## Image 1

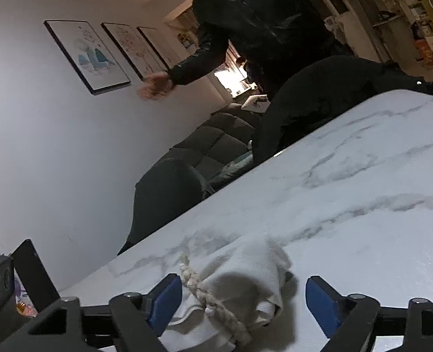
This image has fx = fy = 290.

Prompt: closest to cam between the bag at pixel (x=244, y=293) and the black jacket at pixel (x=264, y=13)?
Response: the bag

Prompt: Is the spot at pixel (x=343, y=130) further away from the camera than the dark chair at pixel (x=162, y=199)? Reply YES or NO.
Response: NO

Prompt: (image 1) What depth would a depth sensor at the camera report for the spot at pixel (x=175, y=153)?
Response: 76.4 in

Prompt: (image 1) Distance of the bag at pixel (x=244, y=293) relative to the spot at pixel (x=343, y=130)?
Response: 15.1 in

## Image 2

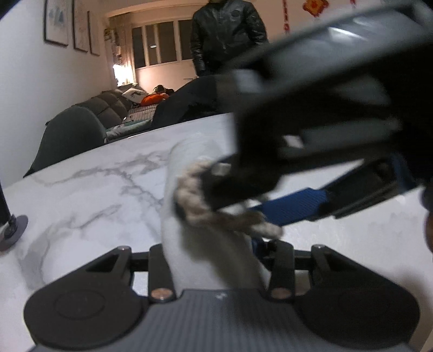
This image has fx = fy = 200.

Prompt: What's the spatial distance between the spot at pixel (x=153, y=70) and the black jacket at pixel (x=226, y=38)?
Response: 141.4 in

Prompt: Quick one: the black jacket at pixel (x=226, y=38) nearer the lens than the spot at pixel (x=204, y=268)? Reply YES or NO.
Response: NO

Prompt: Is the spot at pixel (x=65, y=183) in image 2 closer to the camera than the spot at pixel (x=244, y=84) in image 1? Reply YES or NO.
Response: YES

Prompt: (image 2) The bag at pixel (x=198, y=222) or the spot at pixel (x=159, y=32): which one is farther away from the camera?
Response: the spot at pixel (x=159, y=32)

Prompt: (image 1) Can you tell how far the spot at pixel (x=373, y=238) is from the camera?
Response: 8.2 in

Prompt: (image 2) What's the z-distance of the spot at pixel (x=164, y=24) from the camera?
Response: 132.5 in

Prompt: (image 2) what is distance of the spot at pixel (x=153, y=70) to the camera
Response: 149.4 in

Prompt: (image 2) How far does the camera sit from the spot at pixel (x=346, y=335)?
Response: 1.4 in

